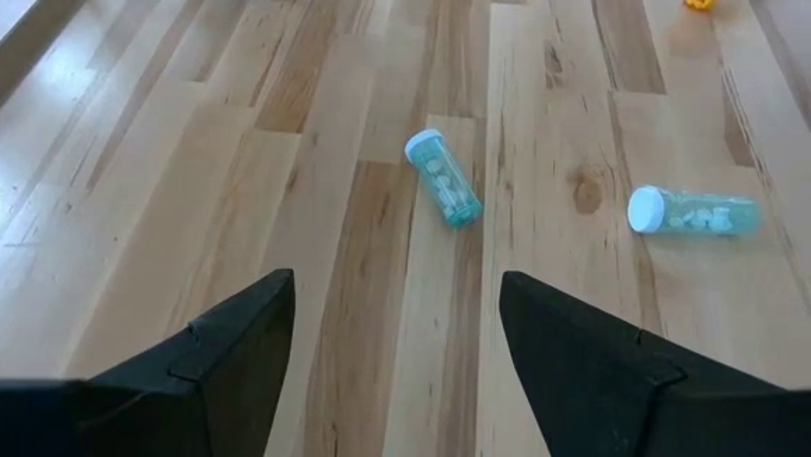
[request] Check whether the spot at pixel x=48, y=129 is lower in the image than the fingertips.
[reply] No.
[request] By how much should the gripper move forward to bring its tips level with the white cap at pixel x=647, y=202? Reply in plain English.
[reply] Estimated 156 millimeters.
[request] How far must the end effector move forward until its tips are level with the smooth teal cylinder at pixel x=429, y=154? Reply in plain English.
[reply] Roughly 195 millimeters ahead of the tips.
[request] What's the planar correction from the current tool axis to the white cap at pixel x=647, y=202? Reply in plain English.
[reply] It's 156 millimeters right and 29 millimeters down.
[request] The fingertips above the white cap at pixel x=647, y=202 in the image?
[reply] No.
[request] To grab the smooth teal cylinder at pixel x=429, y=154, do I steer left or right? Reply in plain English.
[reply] Right, no doubt.
